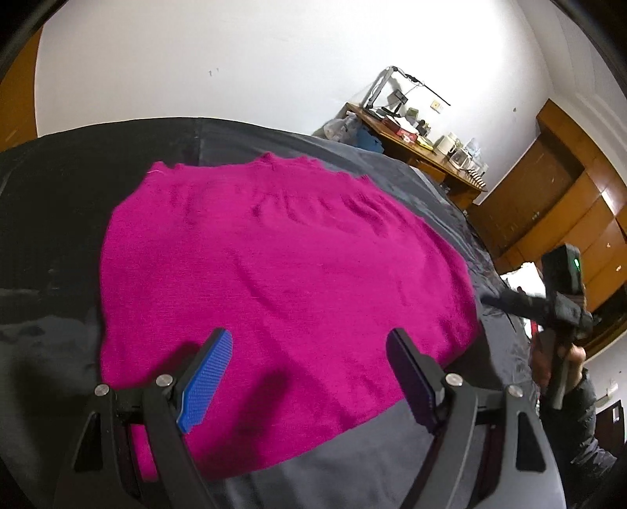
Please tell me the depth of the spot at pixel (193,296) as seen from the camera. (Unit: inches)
5.7 inches
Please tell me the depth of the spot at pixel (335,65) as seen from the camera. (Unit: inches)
44.0 inches
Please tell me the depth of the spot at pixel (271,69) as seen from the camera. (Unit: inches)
40.9 inches
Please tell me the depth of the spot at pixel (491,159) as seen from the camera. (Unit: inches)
92.9 inches
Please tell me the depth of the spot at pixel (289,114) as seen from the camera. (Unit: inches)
53.5 inches
